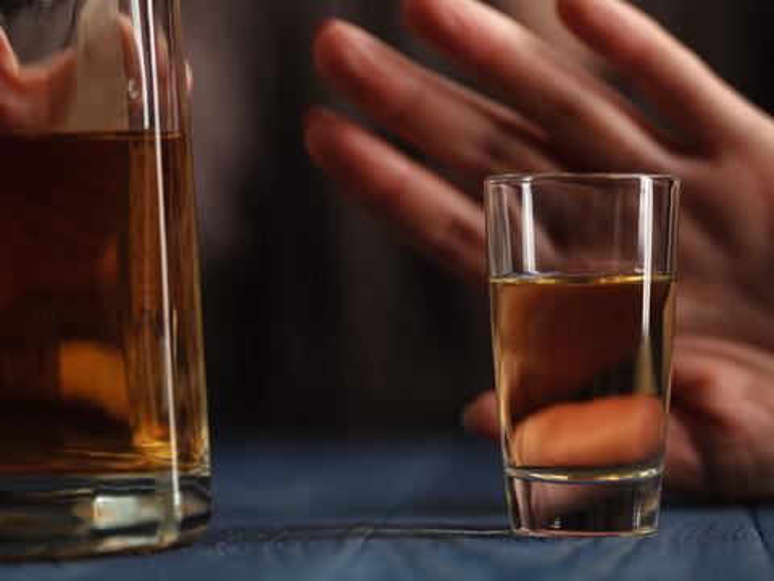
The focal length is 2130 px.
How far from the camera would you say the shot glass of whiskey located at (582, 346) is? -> approx. 48.0 cm
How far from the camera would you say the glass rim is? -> approx. 47.8 cm
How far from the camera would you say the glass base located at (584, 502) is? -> approx. 48.0 cm
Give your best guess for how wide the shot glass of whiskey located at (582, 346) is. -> approx. 3.9 cm
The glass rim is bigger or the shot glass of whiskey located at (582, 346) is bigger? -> the shot glass of whiskey
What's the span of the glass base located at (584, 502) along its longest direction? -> approx. 3.4 cm
